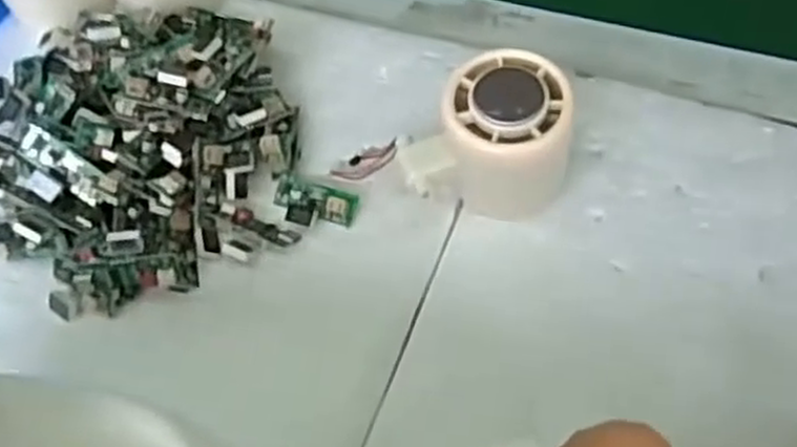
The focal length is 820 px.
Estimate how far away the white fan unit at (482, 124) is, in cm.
35.8
